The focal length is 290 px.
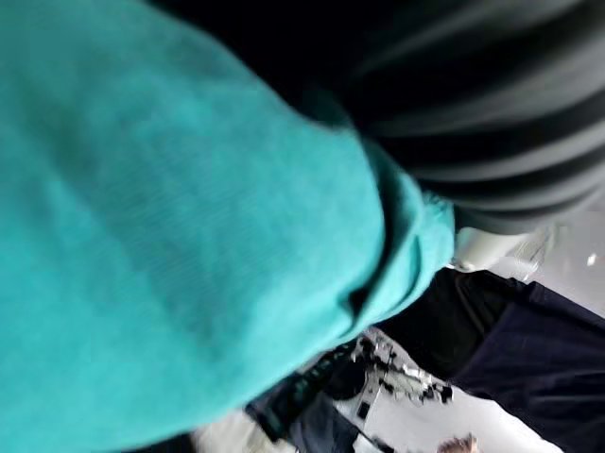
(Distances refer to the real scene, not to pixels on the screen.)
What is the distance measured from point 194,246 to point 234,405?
0.127 feet

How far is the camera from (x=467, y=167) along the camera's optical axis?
0.242 ft

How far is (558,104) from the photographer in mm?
60

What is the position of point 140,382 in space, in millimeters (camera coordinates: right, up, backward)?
(-30, -26, -51)

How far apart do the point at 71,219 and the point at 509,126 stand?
0.09 metres

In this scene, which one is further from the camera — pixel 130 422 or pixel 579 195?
pixel 579 195

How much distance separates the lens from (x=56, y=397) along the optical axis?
0.04 meters

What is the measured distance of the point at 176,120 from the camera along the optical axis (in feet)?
0.15

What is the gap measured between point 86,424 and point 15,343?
0.064 feet

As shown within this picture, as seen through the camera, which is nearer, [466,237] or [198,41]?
[198,41]

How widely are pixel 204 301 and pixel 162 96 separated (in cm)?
3.5

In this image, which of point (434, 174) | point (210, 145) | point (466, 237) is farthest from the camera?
point (466, 237)

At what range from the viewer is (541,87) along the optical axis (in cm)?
5.7

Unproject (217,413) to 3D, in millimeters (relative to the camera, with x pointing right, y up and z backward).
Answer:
(-20, -39, -62)

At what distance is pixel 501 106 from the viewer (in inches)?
2.40

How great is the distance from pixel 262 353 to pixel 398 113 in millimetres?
63

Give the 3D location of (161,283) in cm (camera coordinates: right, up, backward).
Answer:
(-2.5, -0.8, -4.9)

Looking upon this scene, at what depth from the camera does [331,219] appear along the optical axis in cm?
6.3

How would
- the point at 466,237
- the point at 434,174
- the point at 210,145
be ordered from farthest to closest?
1. the point at 466,237
2. the point at 434,174
3. the point at 210,145

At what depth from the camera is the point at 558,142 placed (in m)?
0.06

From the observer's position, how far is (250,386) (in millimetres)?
63

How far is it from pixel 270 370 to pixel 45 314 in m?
0.04

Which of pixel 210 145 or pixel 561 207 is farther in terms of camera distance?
pixel 561 207
